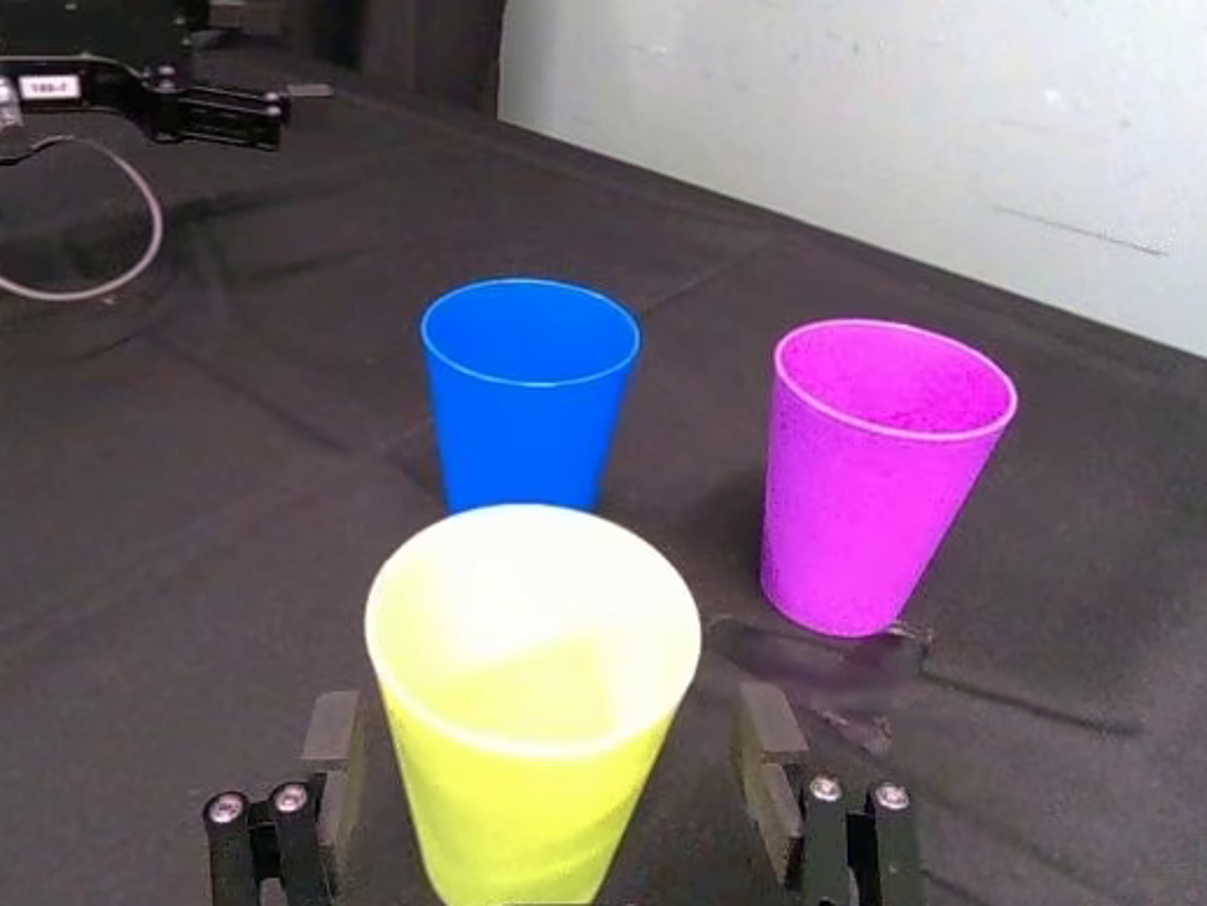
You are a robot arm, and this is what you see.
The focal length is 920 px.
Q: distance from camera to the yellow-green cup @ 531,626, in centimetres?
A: Maybe 21.2 cm.
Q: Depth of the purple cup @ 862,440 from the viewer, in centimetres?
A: 23.4 cm from the camera.
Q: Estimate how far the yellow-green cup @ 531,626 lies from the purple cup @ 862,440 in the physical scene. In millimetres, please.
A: Roughly 98 mm in a straight line.
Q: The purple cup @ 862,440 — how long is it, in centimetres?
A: That's around 9.4 cm.
